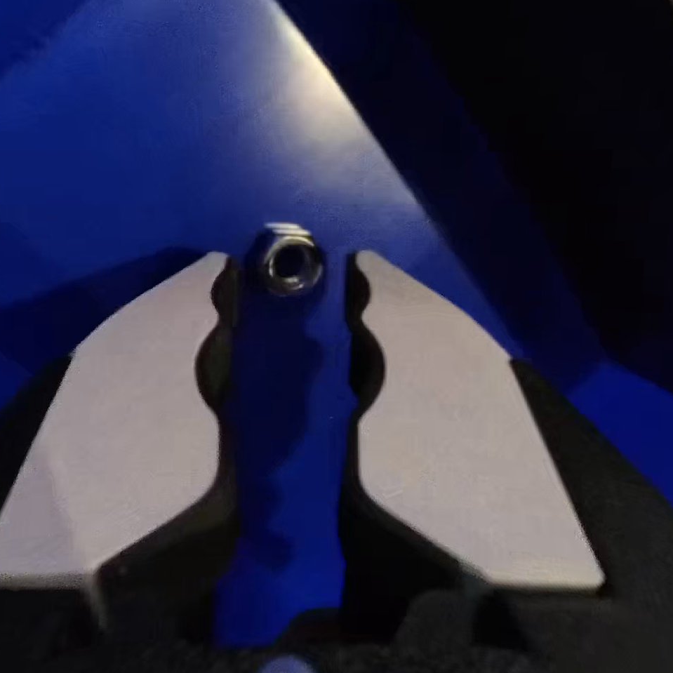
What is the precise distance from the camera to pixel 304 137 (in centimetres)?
14.4

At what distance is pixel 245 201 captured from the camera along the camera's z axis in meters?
0.145

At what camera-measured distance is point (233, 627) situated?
17.4 centimetres

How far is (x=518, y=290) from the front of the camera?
7.16 inches

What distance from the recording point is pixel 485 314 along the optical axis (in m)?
0.181

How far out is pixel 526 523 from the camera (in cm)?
7.1

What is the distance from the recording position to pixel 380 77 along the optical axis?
5.72 inches

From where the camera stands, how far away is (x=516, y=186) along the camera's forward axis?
167 millimetres

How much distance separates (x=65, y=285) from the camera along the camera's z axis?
0.450ft
